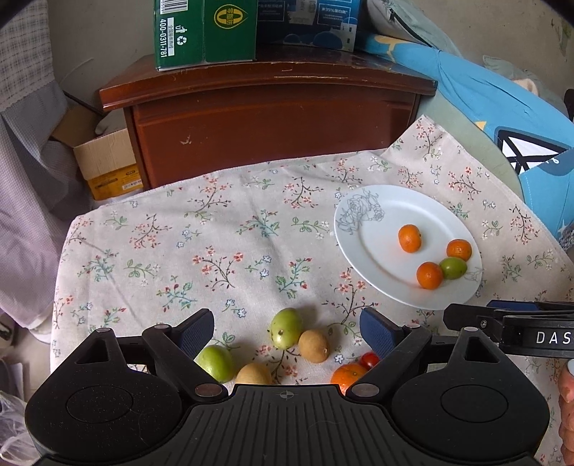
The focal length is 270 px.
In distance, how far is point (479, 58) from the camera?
633mm

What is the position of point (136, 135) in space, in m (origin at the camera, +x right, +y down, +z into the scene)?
(-0.195, -0.145, 0.284)

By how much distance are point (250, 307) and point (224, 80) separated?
24.9 centimetres

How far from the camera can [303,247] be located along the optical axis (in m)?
0.301

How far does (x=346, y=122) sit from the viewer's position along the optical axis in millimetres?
375

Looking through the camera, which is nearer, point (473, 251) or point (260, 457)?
point (260, 457)

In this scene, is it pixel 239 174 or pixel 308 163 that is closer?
pixel 239 174

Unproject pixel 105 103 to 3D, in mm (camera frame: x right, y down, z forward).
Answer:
(-210, -167, 223)

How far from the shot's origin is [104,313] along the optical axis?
0.224m

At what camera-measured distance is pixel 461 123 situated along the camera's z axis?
327 millimetres

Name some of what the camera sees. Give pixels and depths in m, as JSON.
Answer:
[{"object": "green carton", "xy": [204, 32], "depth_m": 0.209}, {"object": "cardboard box", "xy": [104, 161], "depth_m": 0.383}, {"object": "dark wooden cabinet", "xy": [272, 118], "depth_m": 0.333}, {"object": "white plate", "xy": [373, 258], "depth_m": 0.288}]

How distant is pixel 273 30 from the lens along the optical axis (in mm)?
423

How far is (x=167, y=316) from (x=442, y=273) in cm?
29.5

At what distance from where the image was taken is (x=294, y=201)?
0.349 m

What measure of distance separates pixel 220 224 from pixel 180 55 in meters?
0.208

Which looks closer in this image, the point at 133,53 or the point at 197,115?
the point at 197,115

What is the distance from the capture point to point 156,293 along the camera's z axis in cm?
24.8

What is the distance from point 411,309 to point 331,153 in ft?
0.909
